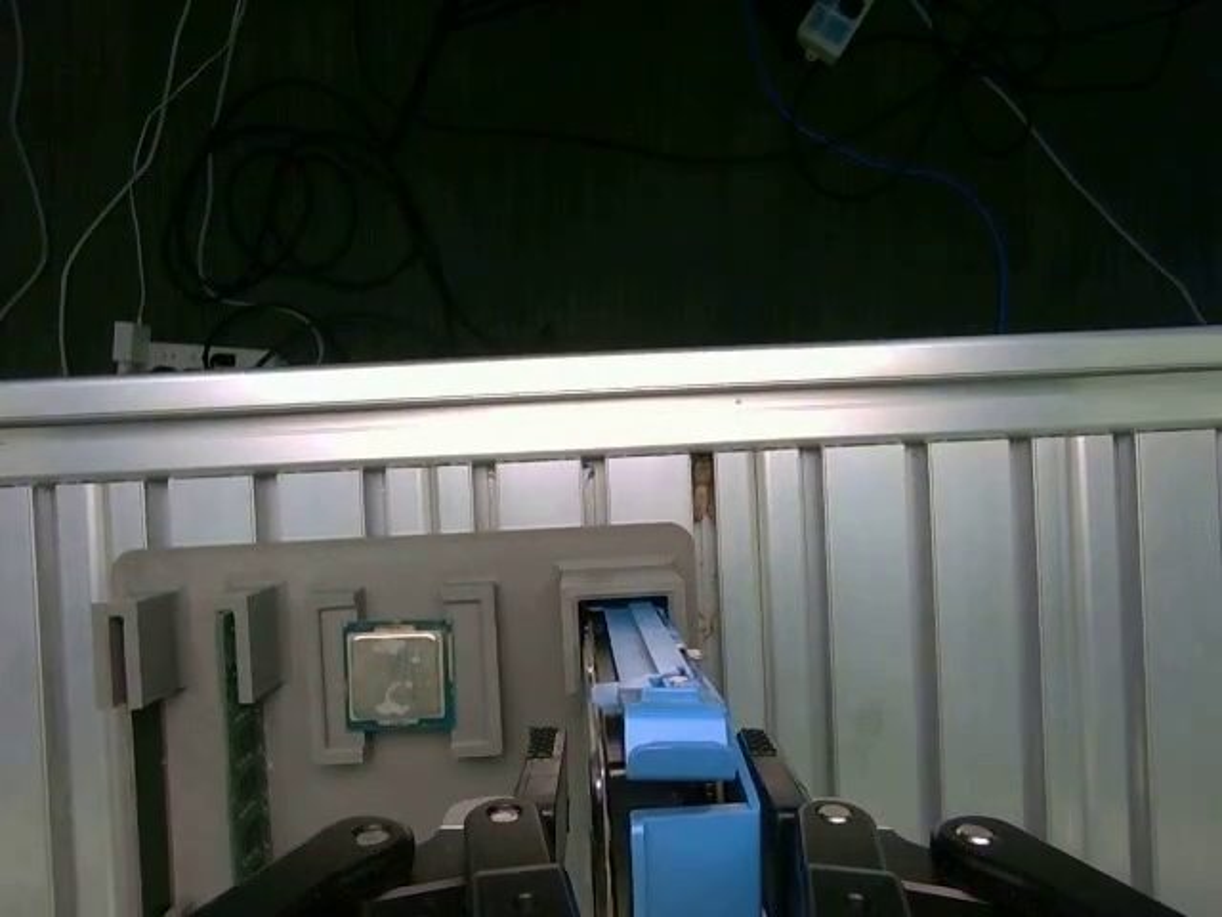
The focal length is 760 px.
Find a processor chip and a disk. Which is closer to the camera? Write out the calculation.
Processor chip: at (398, 673), depth ~ 25.2 cm
Disk: at (659, 698), depth ~ 13.5 cm
Compare the depths: 13.5 < 25.2
Closer to the camera: disk
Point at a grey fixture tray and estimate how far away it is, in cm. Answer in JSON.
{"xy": [289, 575], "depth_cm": 26.3}
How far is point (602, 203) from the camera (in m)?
1.096
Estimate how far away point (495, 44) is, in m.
1.090
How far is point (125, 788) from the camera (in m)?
0.252
